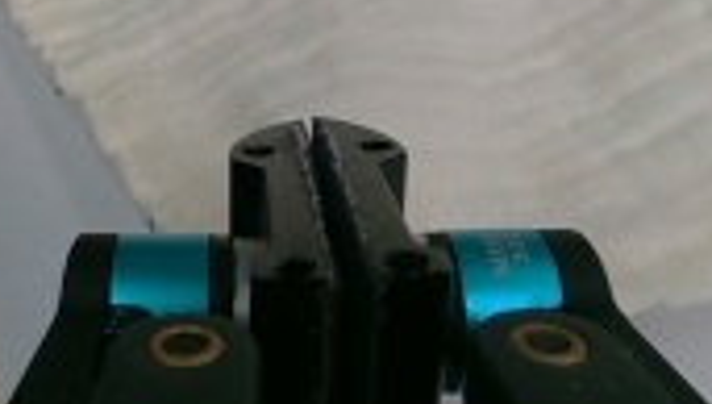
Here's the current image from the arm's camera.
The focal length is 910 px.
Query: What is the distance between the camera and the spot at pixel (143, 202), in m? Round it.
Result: 0.16 metres.
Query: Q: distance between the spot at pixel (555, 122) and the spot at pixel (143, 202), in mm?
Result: That's roughly 75 millimetres.
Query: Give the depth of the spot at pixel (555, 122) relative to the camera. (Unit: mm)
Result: Somewhere near 169 millimetres.
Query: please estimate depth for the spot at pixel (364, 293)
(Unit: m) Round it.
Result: Approximately 0.08 metres.
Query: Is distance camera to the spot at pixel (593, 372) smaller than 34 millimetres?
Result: No.
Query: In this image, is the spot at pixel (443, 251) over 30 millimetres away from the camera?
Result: Yes.
